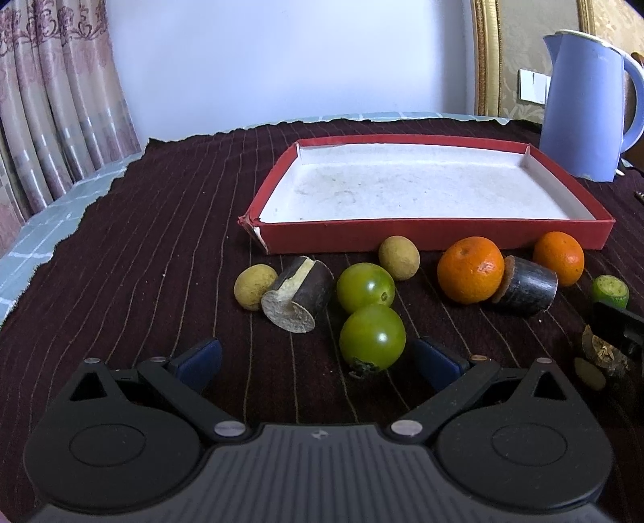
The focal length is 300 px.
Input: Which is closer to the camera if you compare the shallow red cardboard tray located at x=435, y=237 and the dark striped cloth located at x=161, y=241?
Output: The shallow red cardboard tray
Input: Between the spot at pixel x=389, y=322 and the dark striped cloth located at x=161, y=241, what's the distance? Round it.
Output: About 24 cm
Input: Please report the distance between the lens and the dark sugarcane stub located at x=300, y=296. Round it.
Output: About 16 cm
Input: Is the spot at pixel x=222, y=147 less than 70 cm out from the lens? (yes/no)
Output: Yes
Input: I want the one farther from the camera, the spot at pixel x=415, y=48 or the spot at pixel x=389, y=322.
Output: The spot at pixel x=415, y=48
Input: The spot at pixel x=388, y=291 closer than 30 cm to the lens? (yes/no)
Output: Yes
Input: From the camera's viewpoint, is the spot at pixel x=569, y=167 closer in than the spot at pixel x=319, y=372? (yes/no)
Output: No
